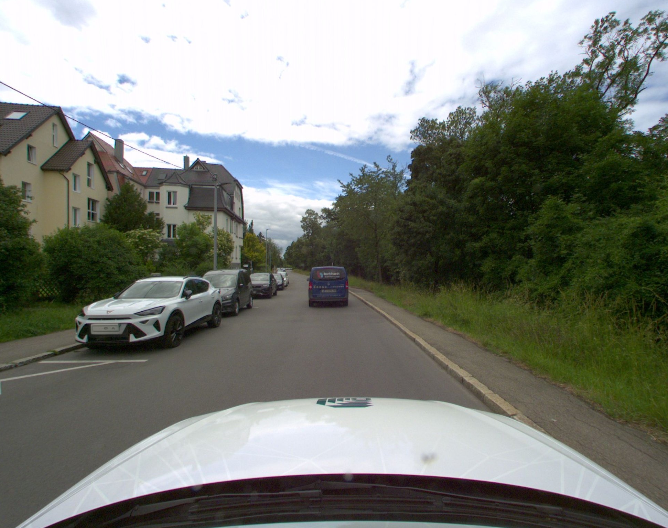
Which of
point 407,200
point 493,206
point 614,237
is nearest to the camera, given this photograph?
point 614,237

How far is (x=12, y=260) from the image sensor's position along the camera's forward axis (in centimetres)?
999

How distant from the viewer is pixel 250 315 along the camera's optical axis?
1040 centimetres

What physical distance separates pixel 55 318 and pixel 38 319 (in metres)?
0.30

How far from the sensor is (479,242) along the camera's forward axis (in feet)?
60.0

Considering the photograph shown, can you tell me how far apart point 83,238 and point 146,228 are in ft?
59.1

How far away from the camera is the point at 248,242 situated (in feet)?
240

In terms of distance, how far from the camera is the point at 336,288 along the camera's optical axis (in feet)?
47.8

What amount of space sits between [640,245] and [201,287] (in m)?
10.9

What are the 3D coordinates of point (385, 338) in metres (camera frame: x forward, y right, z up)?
(6.85, 1.08, -1.52)

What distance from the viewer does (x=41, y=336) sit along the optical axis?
20.3 ft

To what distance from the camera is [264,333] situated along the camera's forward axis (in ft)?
23.5

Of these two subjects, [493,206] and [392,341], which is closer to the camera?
[392,341]

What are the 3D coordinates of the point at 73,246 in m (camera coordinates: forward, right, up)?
(13.00, -9.98, 0.67)

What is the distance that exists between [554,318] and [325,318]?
5.72 m

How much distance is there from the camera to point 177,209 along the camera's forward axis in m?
40.6

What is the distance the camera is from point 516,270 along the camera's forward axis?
50.1ft

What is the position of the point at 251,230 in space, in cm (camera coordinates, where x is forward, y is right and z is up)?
(7388, -1793, 712)

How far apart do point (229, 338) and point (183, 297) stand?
2.02 m

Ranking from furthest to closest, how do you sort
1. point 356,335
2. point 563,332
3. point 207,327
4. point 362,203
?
point 362,203 → point 207,327 → point 356,335 → point 563,332

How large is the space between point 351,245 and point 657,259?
208ft

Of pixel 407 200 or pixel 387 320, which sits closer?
pixel 387 320

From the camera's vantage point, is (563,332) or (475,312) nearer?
(563,332)
